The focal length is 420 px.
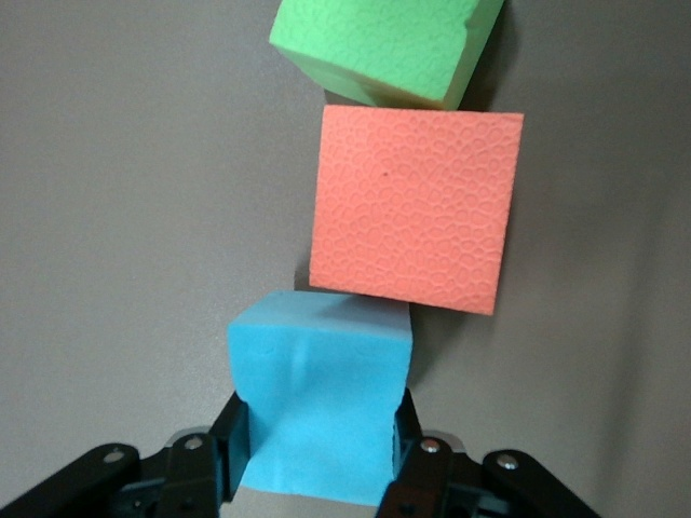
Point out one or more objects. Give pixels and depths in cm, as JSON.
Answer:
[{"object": "green block", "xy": [383, 49], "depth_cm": 12.9}, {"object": "orange block", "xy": [412, 210], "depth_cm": 13.4}, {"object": "blue block", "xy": [321, 394], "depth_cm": 13.8}]

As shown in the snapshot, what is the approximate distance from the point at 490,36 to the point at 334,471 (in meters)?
0.18

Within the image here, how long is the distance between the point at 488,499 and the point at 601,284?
0.416ft

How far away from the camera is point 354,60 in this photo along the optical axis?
131 millimetres

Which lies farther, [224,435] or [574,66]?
[574,66]

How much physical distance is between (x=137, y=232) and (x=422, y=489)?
0.18 meters

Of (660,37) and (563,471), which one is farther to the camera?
(563,471)

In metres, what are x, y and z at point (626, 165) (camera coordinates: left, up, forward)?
(-0.119, 0.042, 0.178)

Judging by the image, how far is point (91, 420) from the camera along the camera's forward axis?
231 millimetres

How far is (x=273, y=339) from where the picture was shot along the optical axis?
0.445ft

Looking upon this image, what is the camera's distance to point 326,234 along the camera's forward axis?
142mm

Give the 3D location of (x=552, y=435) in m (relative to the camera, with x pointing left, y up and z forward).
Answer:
(-0.099, -0.084, 0.202)

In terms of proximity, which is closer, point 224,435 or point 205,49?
point 224,435

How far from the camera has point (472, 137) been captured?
12.7 centimetres

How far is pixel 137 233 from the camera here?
0.21m

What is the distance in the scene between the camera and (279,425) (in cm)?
14.2

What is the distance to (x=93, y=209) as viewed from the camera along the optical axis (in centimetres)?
20.9

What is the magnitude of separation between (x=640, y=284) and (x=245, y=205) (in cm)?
18.4
